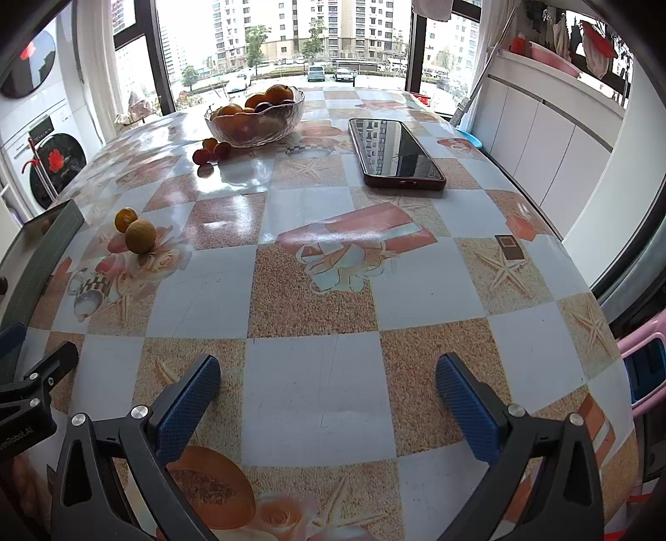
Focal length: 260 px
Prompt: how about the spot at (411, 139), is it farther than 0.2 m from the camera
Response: yes

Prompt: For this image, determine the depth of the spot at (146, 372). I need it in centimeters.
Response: ~10.7 cm

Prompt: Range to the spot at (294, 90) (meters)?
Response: ~0.257 m

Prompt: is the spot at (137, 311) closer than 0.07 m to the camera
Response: no

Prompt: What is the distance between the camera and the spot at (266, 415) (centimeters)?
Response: ~9.9 cm

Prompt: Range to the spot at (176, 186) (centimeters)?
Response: ~21.5 cm

